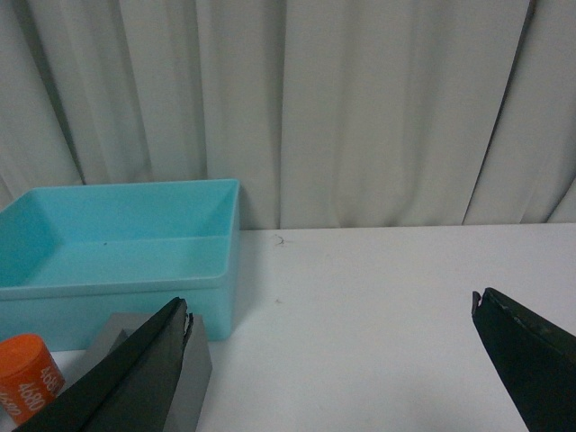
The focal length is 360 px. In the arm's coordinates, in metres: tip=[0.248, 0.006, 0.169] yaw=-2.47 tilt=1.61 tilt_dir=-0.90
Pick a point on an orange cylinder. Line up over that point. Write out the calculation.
Orange cylinder: pixel (27, 382)
Going straight down, the gripper lands: below the picture
Error right in the picture ≈ -0.231 m
Error up in the picture ≈ 0.122 m
Picture right, in the arm's axes = (cos(yaw), sin(yaw)) = (cos(-2.47), sin(-2.47)) = (-0.783, -0.622)
Picture up, in the arm's axes = (-sin(yaw), cos(yaw)) = (0.622, -0.783)
Move = error right × picture right + error up × picture up = -0.231 × (-0.783, -0.622) + 0.122 × (0.622, -0.783) = (0.257, 0.048) m
Goal = tip + move = (0.248, 0.006) + (0.257, 0.048) = (0.505, 0.054) m
Length of the move = √(0.257² + 0.048²) = 0.261 m
Lined up to begin with (within 0.02 m)? 0.261 ≥ 0.02, so no
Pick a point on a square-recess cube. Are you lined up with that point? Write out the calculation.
Square-recess cube: pixel (189, 379)
Going straight down, the gripper lands: below the picture
Error right in the picture ≈ -0.098 m
Error up in the picture ≈ 0.131 m
Picture right, in the arm's axes = (cos(yaw), sin(yaw)) = (cos(-2.47), sin(-2.47)) = (-0.783, -0.622)
Picture up, in the arm's axes = (-sin(yaw), cos(yaw)) = (0.622, -0.783)
Move = error right × picture right + error up × picture up = -0.098 × (-0.783, -0.622) + 0.131 × (0.622, -0.783) = (0.158, -0.042) m
Goal = tip + move = (0.248, 0.006) + (0.158, -0.042) = (0.406, -0.036) m
Length of the move = √(0.158² + (-0.042)²) = 0.163 m
Lined up (within 0.02 m)? 0.163 ≥ 0.02, so no
